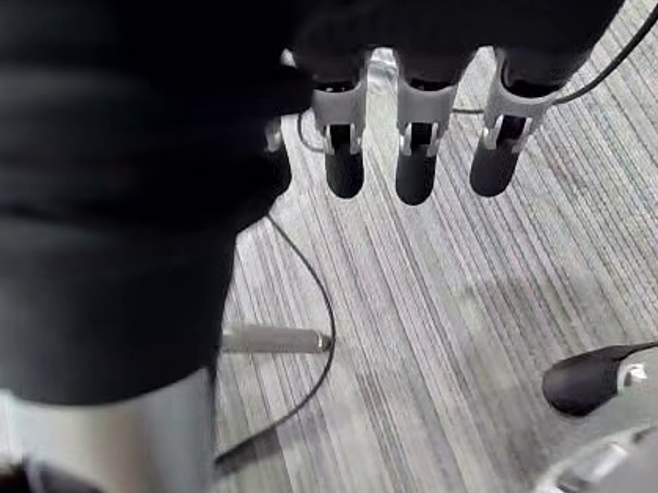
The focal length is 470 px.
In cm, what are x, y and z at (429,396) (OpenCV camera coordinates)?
(12.7, 18.9, 57.9)

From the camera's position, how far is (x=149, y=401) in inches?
3.67

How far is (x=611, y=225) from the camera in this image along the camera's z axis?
1.748 feet

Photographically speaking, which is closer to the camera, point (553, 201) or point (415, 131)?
point (415, 131)

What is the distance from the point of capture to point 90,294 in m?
0.066

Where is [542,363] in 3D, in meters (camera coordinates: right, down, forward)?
(0.247, 0.135, 0.533)

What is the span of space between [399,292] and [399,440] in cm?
19.0

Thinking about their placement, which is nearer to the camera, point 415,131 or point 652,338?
point 415,131

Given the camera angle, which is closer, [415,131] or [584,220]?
[415,131]

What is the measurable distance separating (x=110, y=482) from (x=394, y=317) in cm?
53.5

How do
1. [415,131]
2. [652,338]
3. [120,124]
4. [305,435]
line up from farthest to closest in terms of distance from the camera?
[305,435], [652,338], [415,131], [120,124]

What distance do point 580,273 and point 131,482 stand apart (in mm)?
545

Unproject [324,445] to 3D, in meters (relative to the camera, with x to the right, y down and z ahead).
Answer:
(-0.006, 0.272, 0.627)

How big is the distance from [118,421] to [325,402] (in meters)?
0.575

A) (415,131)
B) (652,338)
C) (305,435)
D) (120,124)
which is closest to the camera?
(120,124)

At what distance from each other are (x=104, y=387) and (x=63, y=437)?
0.069ft

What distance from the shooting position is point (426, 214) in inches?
24.93

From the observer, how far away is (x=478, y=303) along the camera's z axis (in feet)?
1.897

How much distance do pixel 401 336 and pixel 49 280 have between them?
0.577 m

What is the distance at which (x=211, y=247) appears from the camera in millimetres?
69

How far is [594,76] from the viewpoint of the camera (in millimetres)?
573

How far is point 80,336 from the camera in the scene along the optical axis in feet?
0.240

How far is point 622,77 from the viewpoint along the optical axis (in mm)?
562
